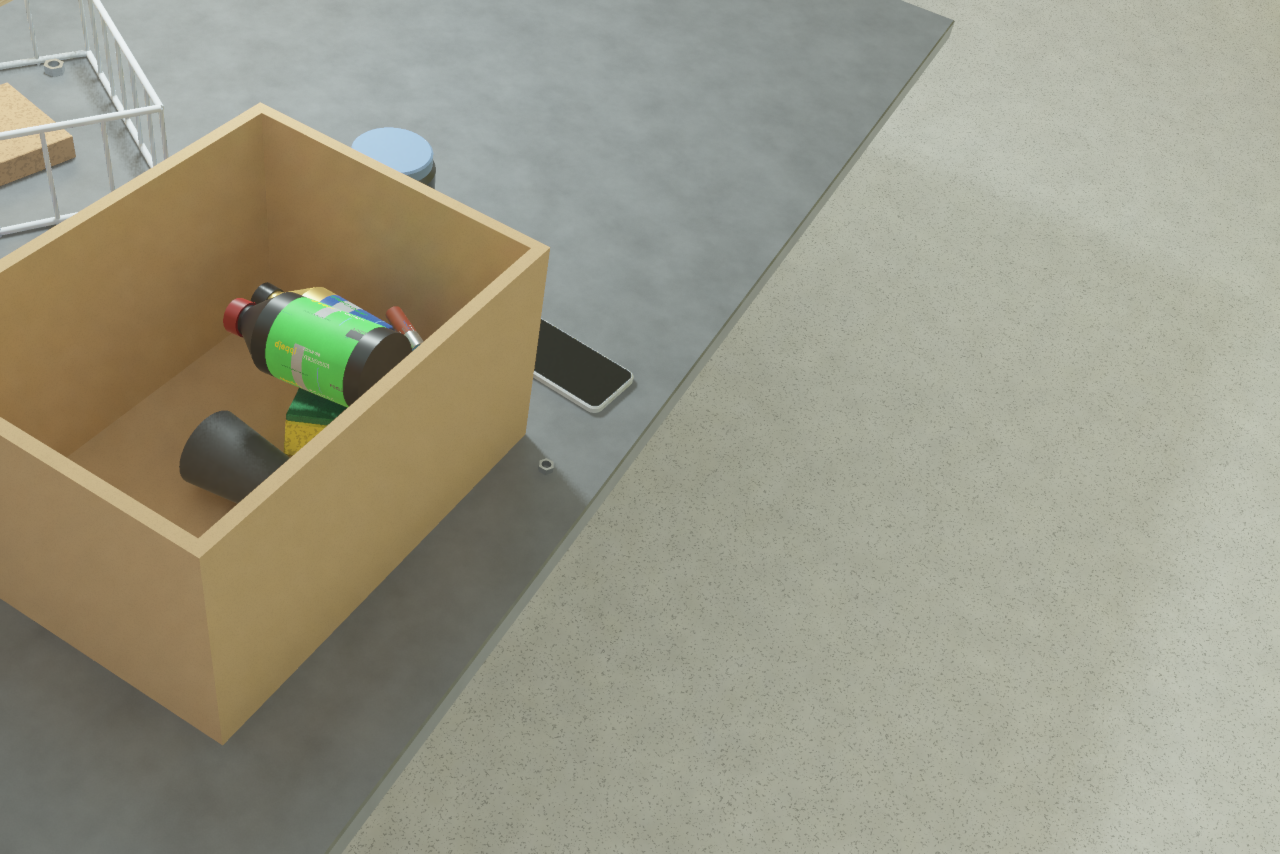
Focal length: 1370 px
Measured from the camera, point column 44, row 10 is 1.6 m away.
The depth of the battery at pixel column 403, row 326 is 1.1 m.
Along the camera's viewing axis, the nut at pixel column 54, row 67 is 1.5 m out.
Comparing point column 1059, row 353 with the cup at pixel column 228, row 457, the nearer to the camera is the cup at pixel column 228, row 457.
The estimated depth of the phone at pixel column 577, row 370 from the camera is 1.3 m.
Looking through the camera, point column 359, row 291 is about 1.3 m away.
From where the picture was taken, point column 15, row 145 is about 1.4 m away.
Measured in 3D, the distance from point column 1059, row 353 to the nut at pixel column 54, row 67 is 1.7 m.
